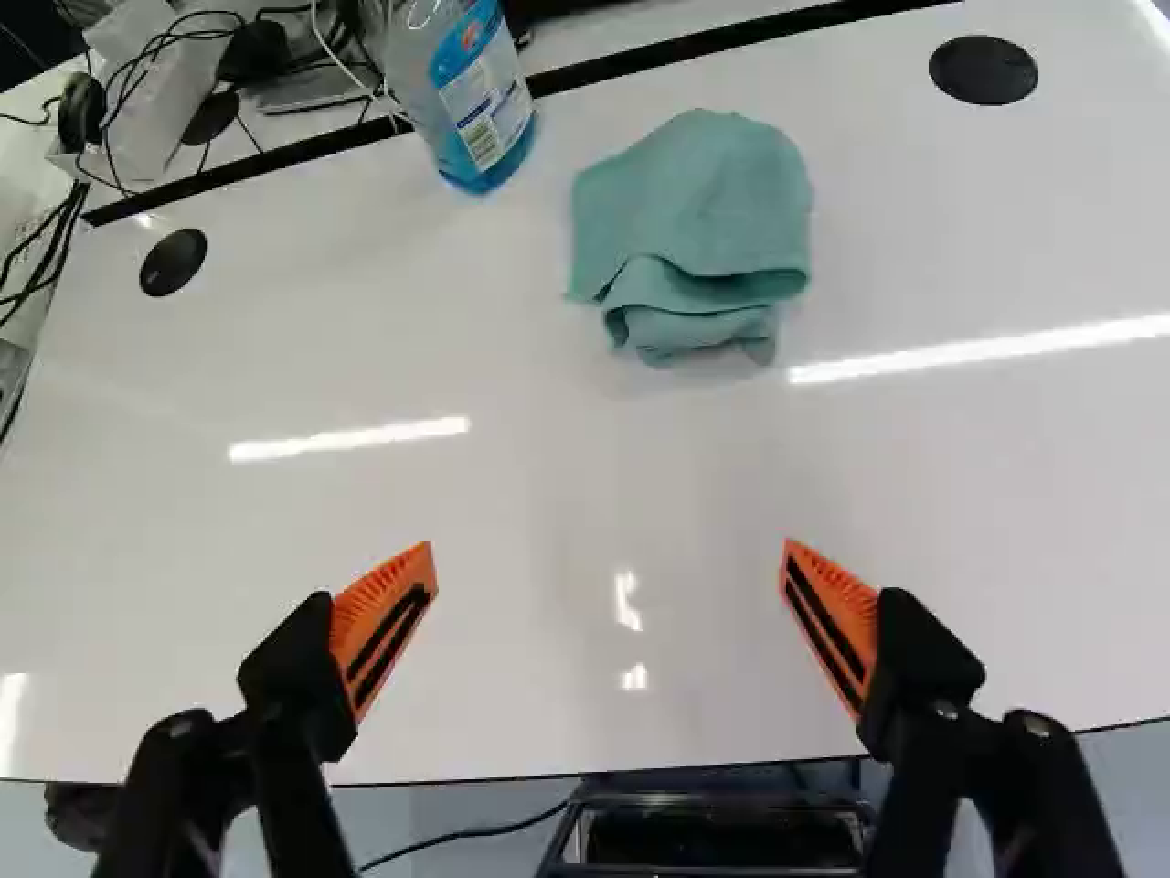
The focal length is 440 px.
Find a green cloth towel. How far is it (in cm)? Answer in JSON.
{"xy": [688, 220], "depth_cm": 30.9}
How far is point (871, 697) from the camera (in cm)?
11.6
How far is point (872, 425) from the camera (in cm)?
30.4
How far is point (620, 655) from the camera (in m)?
0.29
